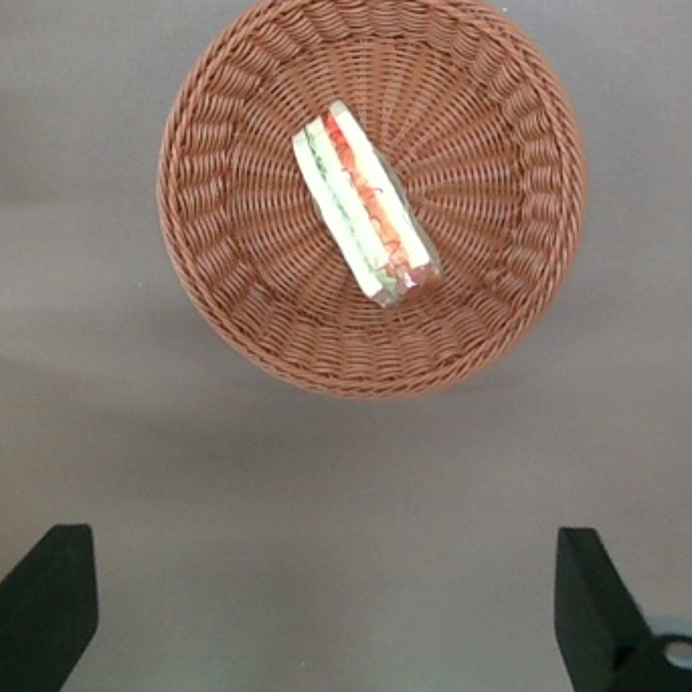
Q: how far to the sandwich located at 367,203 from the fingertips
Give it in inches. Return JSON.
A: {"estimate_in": 13.7}
